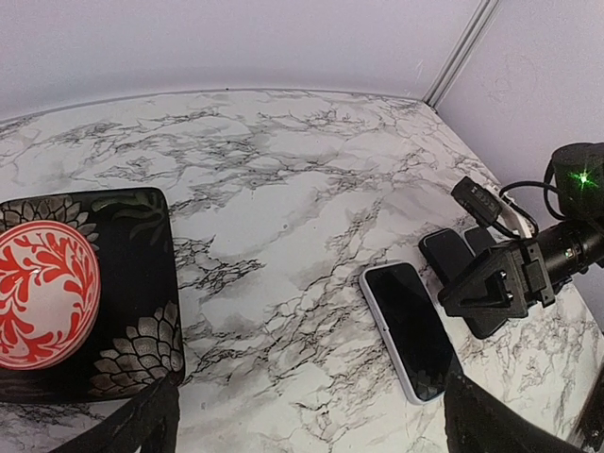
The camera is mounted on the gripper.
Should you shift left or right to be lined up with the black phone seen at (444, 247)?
Looks like right.
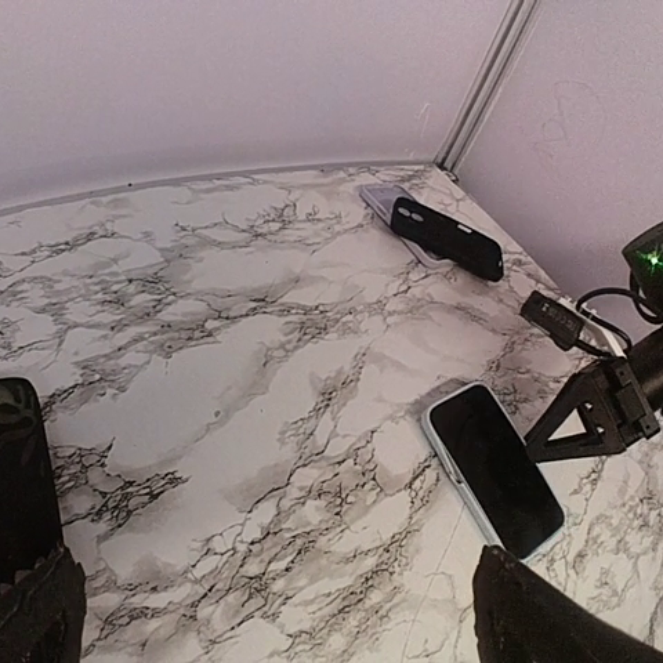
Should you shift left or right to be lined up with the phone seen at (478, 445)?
Looks like right.
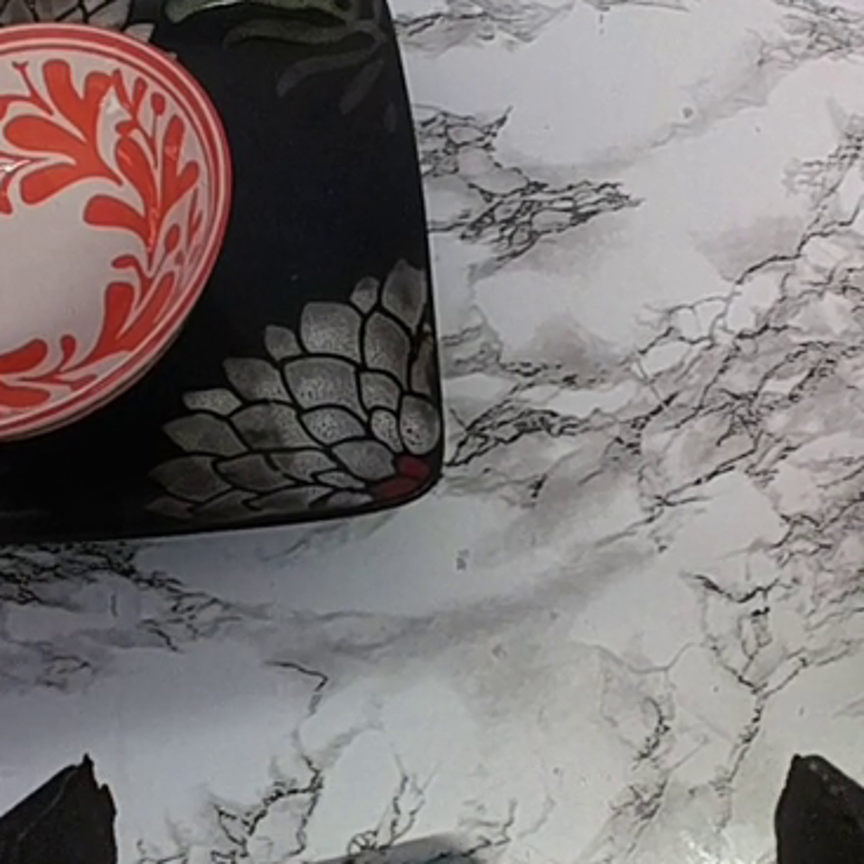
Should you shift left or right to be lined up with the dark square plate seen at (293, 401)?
Looks like left.
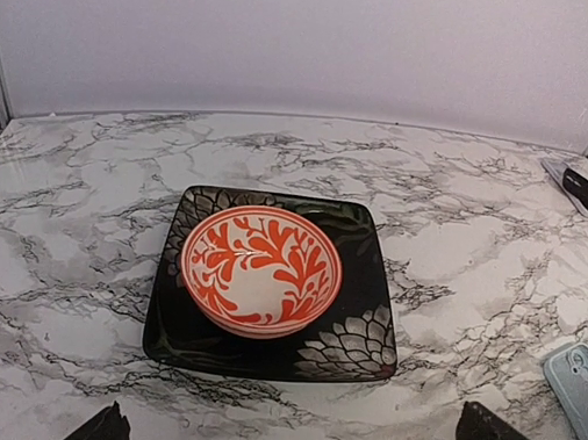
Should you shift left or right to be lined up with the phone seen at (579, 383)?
Looks like right.
